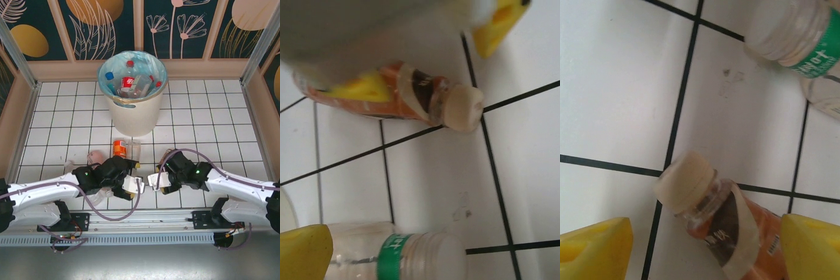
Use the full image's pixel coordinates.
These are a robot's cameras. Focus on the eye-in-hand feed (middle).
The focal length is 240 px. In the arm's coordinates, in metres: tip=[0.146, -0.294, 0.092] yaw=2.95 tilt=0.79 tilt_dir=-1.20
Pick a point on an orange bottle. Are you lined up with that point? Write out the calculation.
Orange bottle: at (405, 92)
Spot straight below the gripper: (509, 218)
Offset right in the image: about -0.059 m
Offset up in the image: about 0.087 m
Image right, in the arm's axes = (cos(yaw), sin(yaw)) = (cos(2.95), sin(2.95)) = (-0.982, 0.190)
Image up, in the arm's axes = (-sin(yaw), cos(yaw)) = (-0.190, -0.982)
Move = offset right * image right + offset up * image up = -0.059 * (-0.982, 0.190) + 0.087 * (-0.190, -0.982) = (0.041, -0.097) m
Target = tip + move = (0.146, -0.294) + (0.041, -0.097) = (0.187, -0.391) m
Length of the move = sqrt(0.041^2 + (-0.097)^2) = 0.105 m
Lined up (within 0.02 m)? 0.105 >= 0.02, so no
